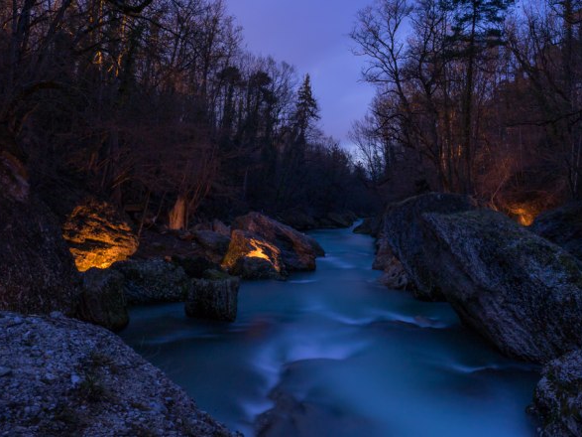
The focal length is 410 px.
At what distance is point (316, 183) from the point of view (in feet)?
146

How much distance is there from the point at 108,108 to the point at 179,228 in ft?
21.6

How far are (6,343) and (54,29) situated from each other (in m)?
7.63

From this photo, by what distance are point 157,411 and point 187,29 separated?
13317 millimetres

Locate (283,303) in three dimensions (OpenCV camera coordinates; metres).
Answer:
(-0.19, 2.06, 10.08)

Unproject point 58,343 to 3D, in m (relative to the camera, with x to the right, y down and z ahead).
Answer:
(-1.70, 0.91, 3.06)

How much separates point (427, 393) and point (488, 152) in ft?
64.8

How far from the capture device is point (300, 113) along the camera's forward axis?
39.7 metres

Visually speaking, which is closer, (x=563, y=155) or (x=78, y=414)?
(x=78, y=414)

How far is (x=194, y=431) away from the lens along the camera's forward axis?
8.49 feet

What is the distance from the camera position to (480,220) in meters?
6.19

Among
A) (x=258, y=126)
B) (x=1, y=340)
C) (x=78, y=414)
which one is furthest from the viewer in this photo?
(x=258, y=126)

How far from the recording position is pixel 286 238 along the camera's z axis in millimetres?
16741

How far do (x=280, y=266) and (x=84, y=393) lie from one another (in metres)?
11.2

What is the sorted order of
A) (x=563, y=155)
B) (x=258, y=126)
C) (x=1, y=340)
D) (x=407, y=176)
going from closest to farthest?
(x=1, y=340) → (x=563, y=155) → (x=407, y=176) → (x=258, y=126)

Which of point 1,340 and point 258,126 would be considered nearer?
point 1,340

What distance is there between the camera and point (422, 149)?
19653 mm

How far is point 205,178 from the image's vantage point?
1812 cm

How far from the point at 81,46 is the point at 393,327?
401 inches

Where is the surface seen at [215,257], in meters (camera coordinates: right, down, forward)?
(-2.60, 1.35, 14.37)

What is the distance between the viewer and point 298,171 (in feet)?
133

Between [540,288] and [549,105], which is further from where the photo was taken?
[549,105]

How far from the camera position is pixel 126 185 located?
16686 mm
